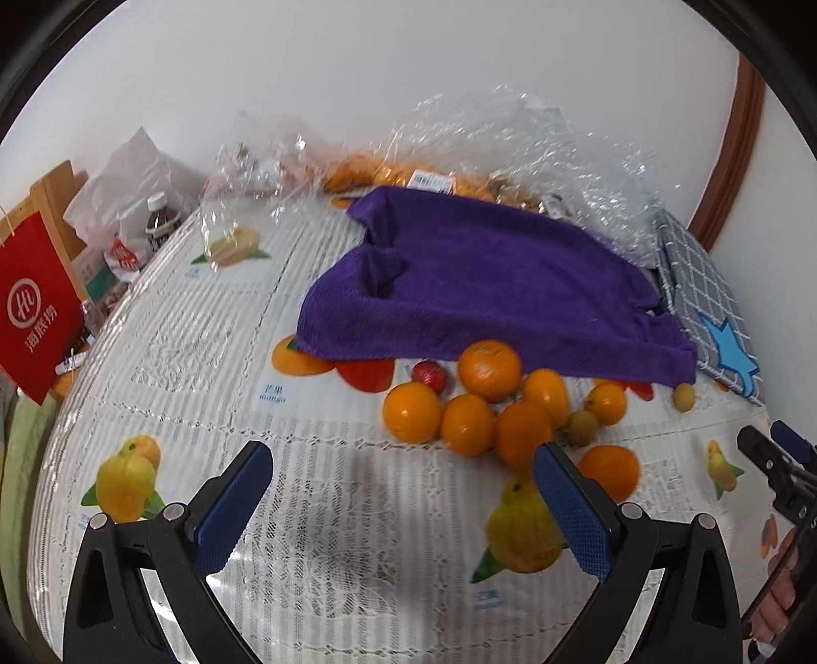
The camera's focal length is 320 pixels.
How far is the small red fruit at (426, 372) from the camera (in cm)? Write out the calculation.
Actual size ≈ 2.4 cm
Opposite edges: (415, 365), (448, 385)
Apparent size = √((448 − 415)² + (385 − 365)²) = 39 px
Depth = focal length × actual size / apparent size = 320 × 2.4 / 39 = 19.7 cm
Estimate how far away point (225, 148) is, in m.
0.29
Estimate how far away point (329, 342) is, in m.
0.20
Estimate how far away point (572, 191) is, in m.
0.35
